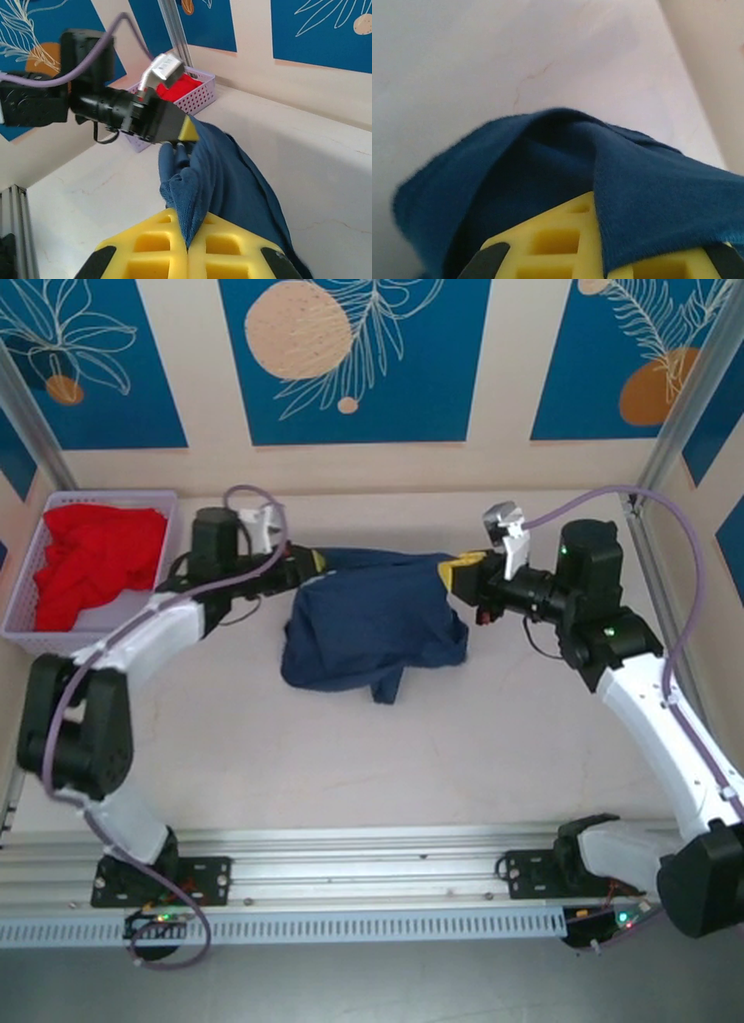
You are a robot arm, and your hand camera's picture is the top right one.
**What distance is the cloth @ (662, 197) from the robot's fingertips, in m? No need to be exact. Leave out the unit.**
0.02

